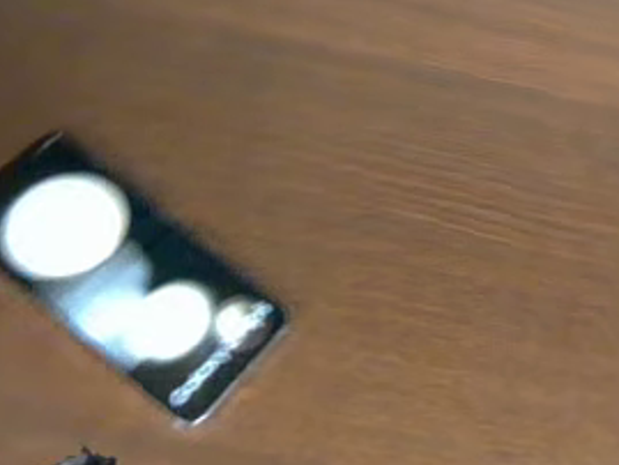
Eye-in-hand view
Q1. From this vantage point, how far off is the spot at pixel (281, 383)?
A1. Depth: 36.1 centimeters.

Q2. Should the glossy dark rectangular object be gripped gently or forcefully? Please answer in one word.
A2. Gently

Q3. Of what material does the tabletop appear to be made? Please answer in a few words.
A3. Wood or wood-effect laminate

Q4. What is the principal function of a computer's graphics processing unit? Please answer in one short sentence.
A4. It performs the parallel calculations required to render images and video.

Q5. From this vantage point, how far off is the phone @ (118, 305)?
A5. Its depth is about 37.9 centimeters.

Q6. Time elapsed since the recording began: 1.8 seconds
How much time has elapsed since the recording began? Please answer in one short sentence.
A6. The elapsed time is 1.8 seconds.

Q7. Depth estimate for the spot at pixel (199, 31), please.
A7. 46.2 centimeters.

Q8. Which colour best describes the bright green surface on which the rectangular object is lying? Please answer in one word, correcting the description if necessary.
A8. Brown

